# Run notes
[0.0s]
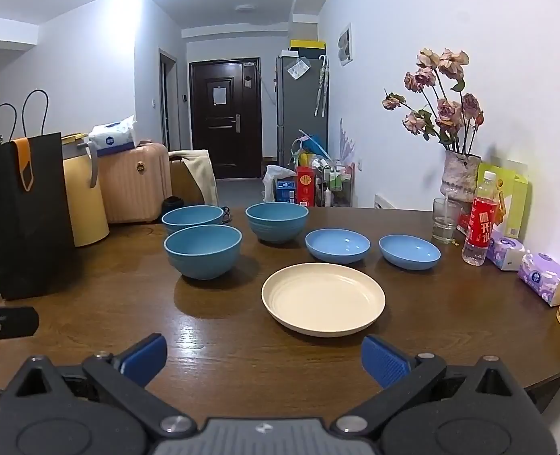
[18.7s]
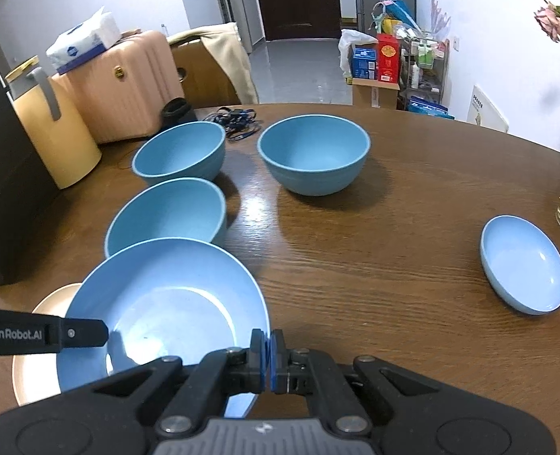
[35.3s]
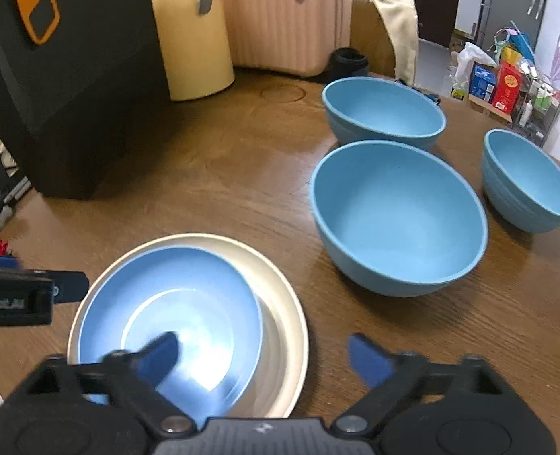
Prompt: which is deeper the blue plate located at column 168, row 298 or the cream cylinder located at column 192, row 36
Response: cream cylinder

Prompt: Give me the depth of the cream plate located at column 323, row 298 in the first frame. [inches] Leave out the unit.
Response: 19.1

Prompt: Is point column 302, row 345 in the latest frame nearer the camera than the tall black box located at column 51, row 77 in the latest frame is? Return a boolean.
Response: True

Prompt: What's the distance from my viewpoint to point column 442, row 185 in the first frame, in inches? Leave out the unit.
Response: 34.3

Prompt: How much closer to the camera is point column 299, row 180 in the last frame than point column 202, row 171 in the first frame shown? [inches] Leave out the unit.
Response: 29.2

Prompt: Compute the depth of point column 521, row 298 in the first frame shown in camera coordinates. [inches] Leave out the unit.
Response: 18.6

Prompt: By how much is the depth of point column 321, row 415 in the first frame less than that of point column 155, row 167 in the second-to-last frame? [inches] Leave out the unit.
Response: 7.4

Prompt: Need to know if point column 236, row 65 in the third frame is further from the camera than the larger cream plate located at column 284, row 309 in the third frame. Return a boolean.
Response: True

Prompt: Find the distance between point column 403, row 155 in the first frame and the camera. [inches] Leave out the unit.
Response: 57.0

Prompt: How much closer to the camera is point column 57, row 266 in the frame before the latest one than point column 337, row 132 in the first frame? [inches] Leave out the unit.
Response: 95.6

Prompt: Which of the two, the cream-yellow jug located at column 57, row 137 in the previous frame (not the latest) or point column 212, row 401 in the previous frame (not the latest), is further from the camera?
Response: cream-yellow jug located at column 57, row 137 in the previous frame (not the latest)

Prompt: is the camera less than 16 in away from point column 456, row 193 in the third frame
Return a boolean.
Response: True

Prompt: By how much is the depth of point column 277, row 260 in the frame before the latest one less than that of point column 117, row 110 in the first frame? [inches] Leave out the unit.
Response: 86.5

